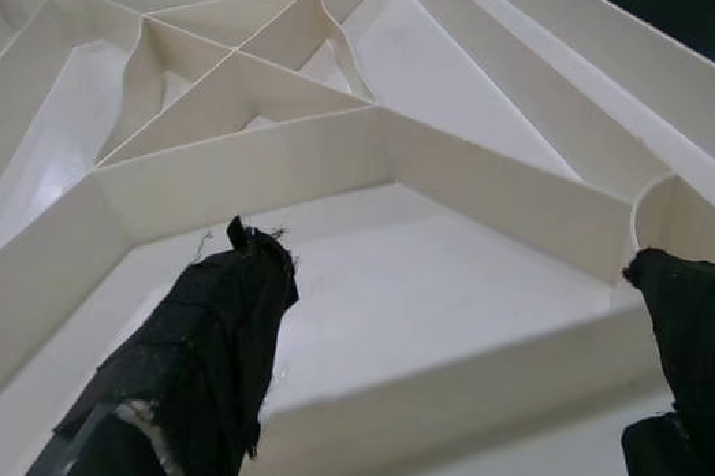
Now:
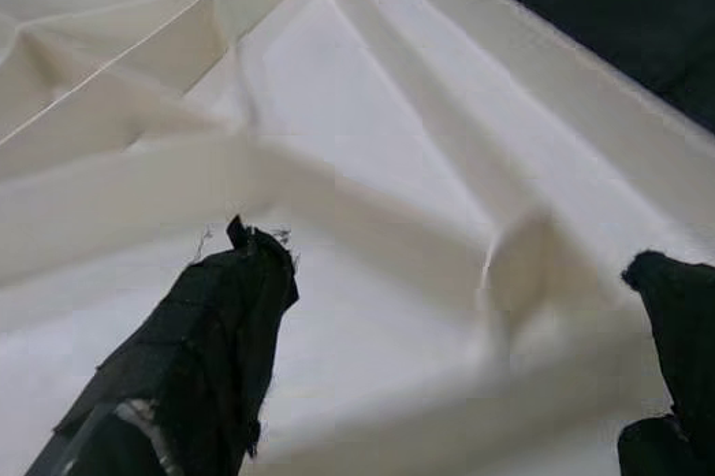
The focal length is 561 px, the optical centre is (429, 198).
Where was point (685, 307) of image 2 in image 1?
on the gripper
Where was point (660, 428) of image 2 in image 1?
on the gripper
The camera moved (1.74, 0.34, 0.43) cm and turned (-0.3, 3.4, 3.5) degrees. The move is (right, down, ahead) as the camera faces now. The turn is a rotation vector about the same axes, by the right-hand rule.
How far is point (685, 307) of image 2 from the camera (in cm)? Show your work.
Match in image 1: it moves with the camera, so can't triangulate
Estimated depth ≈ 8.5 cm
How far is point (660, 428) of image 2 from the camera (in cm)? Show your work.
Match in image 1: it moves with the camera, so can't triangulate
Estimated depth ≈ 8.9 cm
